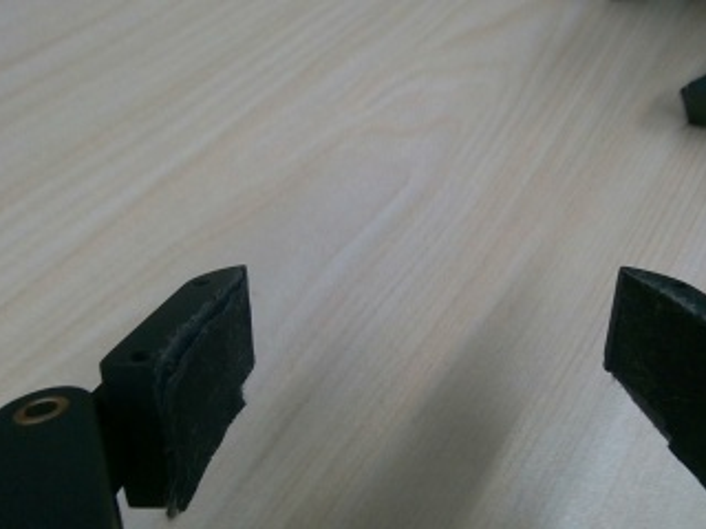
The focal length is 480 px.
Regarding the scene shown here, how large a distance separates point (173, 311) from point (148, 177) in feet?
0.306

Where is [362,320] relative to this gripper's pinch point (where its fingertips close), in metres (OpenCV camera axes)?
(-0.015, 0.008, 0.024)

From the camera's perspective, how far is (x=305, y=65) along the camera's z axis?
183mm

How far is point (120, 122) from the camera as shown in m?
0.167

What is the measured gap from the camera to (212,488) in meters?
0.117

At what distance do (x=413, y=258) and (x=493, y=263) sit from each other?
25 mm

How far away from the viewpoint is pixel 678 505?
0.115 metres

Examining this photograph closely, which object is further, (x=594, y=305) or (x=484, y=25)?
(x=484, y=25)

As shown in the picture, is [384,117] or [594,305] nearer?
[594,305]

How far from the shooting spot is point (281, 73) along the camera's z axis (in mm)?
181

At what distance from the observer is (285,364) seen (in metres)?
0.130

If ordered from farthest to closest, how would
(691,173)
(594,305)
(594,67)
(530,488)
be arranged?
(594,67) > (691,173) > (594,305) > (530,488)

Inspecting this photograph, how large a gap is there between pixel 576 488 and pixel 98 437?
11.0cm

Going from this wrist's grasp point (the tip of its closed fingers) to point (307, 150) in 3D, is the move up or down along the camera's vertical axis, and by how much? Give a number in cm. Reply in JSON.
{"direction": "up", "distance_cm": 4.6}

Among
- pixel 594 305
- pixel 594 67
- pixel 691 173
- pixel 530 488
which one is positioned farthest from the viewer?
pixel 594 67

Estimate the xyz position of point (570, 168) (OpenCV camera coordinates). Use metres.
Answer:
(0.077, -0.034, 0.163)

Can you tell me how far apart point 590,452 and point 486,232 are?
0.070 meters

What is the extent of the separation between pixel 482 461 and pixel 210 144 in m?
0.129

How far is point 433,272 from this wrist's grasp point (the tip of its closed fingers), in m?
0.032

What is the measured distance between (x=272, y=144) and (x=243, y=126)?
1.3 centimetres

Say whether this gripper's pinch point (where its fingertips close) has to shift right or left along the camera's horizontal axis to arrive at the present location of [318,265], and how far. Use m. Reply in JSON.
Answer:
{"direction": "left", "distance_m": 0.028}

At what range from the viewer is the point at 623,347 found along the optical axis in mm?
88

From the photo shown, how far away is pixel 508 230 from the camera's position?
151 mm

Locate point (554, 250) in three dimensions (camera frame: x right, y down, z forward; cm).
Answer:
(6.4, -0.5, 14.8)

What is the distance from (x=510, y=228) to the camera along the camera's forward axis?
0.151 m

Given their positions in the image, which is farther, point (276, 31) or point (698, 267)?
point (276, 31)

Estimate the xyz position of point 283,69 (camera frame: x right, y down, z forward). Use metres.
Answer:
(-0.026, -0.073, 0.182)
